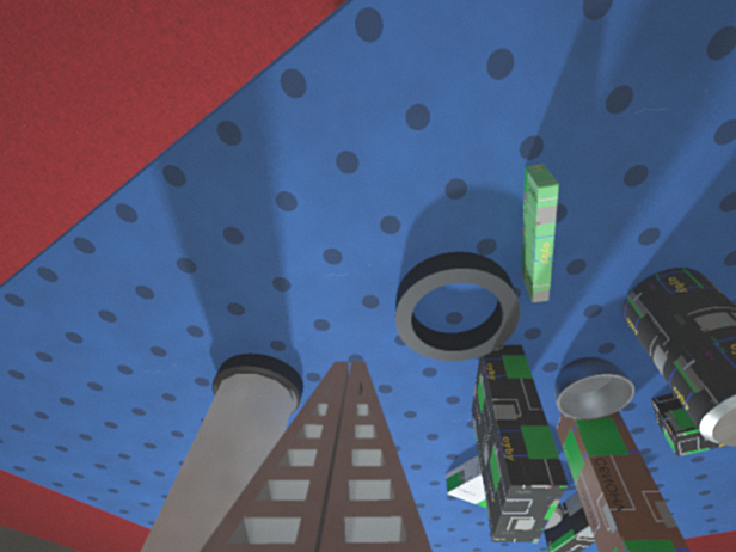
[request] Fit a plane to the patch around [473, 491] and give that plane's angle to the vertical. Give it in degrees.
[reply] 90 deg
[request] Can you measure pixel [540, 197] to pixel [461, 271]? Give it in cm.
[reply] 8 cm
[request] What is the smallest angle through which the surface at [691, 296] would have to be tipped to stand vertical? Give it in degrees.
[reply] 0 deg
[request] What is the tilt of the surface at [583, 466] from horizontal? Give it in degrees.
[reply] 90 deg
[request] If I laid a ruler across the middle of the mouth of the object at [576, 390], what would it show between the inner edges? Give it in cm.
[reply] 7 cm
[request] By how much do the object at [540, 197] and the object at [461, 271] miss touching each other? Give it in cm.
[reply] 1 cm
